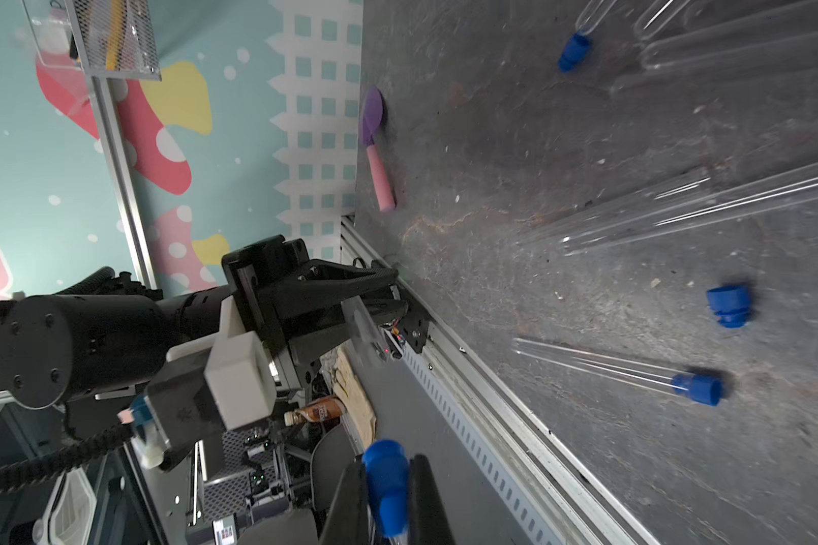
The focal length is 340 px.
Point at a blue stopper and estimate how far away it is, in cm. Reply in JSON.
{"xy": [384, 492], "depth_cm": 8.3}
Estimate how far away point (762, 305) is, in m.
0.18
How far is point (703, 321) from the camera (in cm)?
20.9
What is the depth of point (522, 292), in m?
0.34
